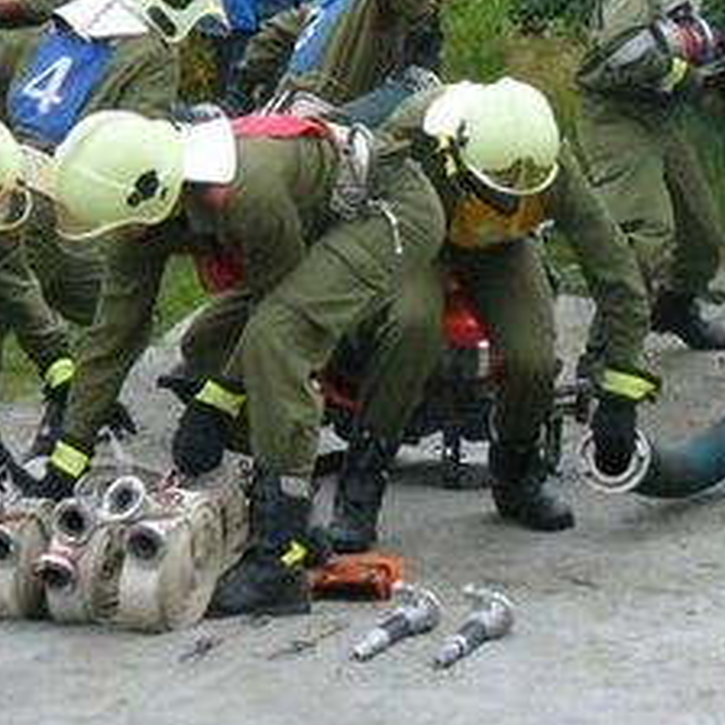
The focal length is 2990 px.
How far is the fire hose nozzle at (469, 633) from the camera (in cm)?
777.0
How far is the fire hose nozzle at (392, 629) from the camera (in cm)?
779.7
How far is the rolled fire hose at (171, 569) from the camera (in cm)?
788.7
